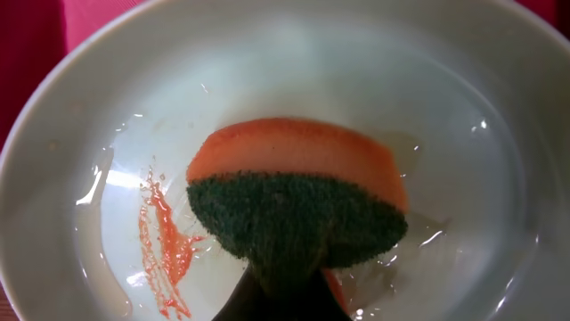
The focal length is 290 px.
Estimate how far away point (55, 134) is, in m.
0.085
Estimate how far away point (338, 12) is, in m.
0.071
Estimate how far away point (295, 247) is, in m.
0.072
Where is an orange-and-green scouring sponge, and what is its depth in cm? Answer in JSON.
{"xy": [297, 196], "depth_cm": 7.4}
